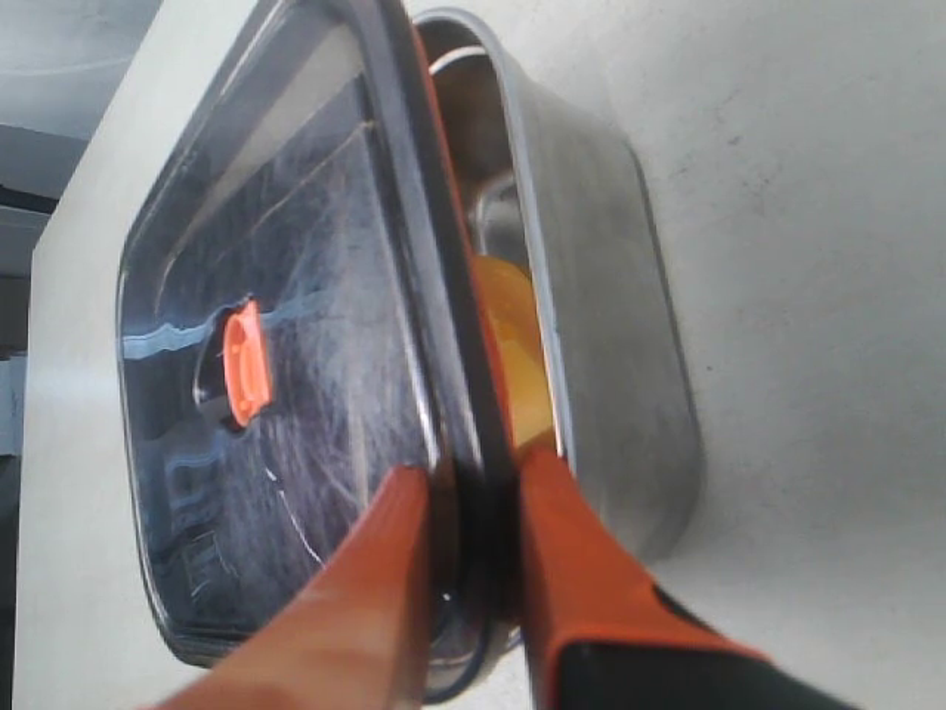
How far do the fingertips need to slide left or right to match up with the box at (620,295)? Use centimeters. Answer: 3.4 cm right.
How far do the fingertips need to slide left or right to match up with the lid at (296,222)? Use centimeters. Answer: 4.1 cm left.
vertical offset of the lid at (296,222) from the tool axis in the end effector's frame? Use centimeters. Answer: 3.6 cm up.
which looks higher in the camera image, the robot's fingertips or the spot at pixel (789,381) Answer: The spot at pixel (789,381).
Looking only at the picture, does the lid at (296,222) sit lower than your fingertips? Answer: No.
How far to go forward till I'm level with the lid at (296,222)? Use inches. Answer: 2.6 in.
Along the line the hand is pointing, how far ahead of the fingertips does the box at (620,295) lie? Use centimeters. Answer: 6.3 cm.
